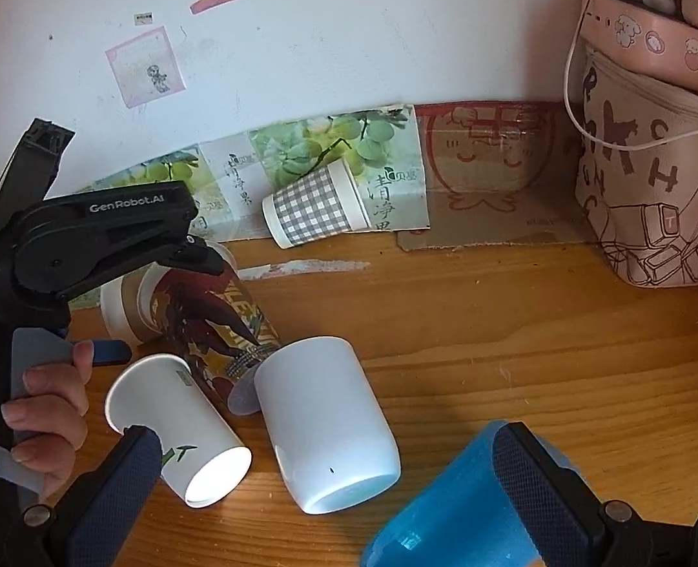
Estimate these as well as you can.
1. So how far is pixel (118,113) from the white cup @ (330,425)? No need to be exact.
0.37 metres
2. At which pixel can you see a blue cup, and how far away, in m?
(452,535), 0.14 metres
